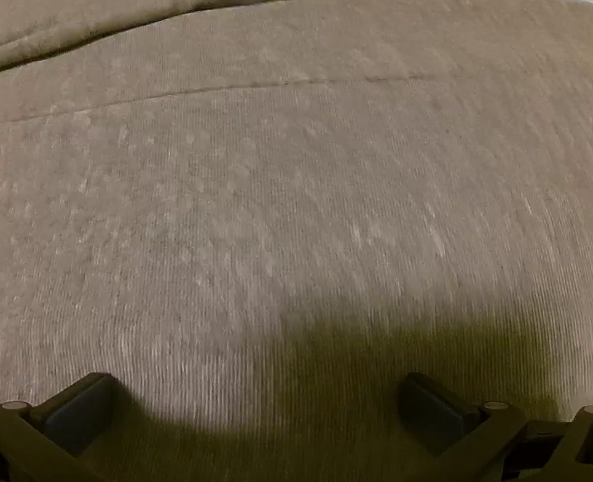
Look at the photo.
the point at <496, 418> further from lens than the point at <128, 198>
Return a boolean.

false

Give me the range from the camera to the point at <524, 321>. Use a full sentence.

From where the picture was taken, the point at <524, 321> is about 13.7 cm away.

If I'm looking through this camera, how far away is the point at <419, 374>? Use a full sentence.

The point at <419, 374> sits 12.6 cm from the camera.

